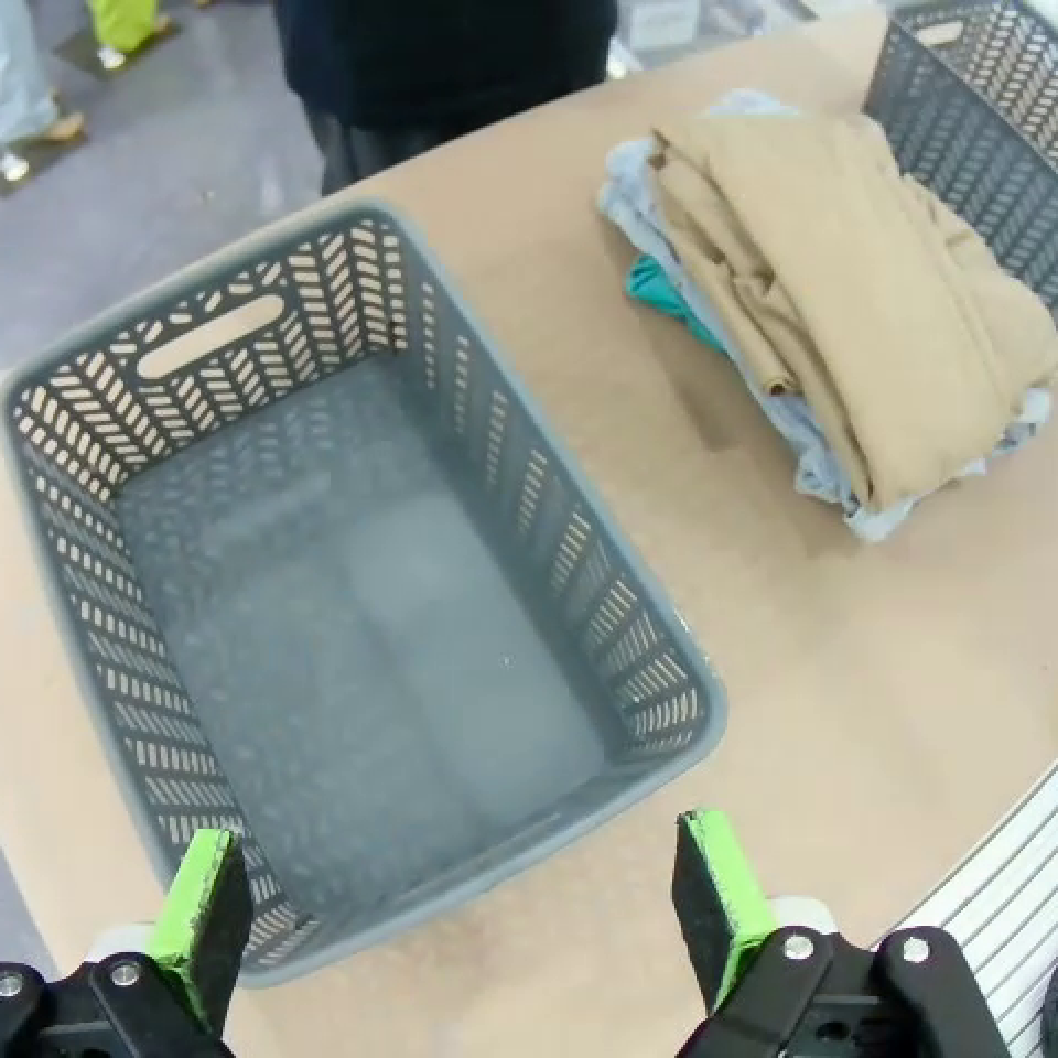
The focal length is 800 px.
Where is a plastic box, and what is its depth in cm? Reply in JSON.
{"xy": [371, 640], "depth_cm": 42.6}
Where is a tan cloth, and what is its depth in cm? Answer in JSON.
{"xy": [860, 298], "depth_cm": 36.3}
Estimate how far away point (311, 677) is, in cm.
42.0
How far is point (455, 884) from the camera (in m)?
0.27
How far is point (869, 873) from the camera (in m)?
0.37
